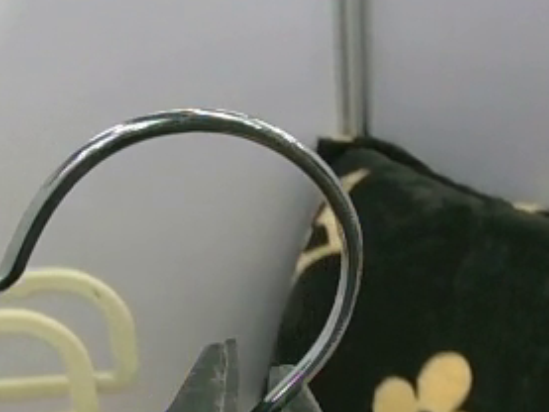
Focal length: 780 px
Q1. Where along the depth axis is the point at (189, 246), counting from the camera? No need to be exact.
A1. I'd say 79 cm.

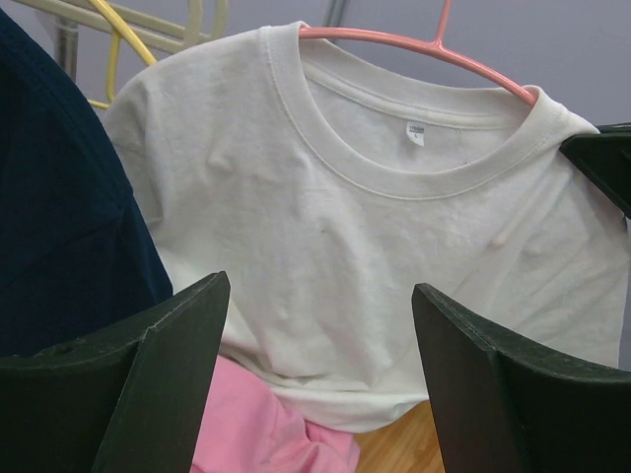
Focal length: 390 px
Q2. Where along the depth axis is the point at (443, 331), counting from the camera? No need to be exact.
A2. I'd say 11 cm.

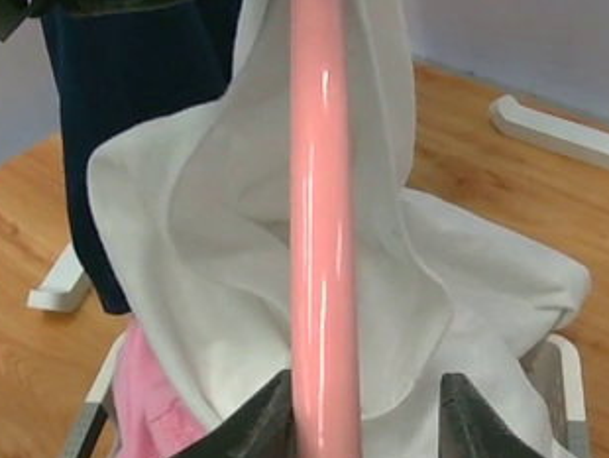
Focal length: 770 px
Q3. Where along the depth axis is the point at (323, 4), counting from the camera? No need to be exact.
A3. I'd say 16 cm.

